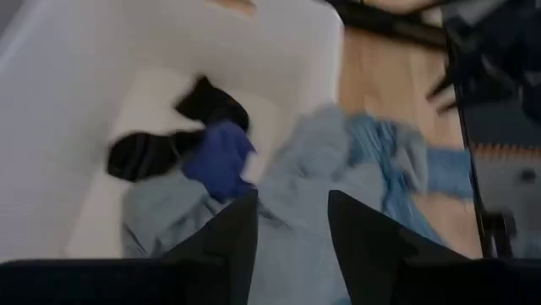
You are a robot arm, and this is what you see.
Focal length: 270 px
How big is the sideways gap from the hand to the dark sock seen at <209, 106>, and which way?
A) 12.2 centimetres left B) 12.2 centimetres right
A
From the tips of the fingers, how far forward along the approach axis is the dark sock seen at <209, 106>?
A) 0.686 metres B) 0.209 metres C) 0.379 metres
C
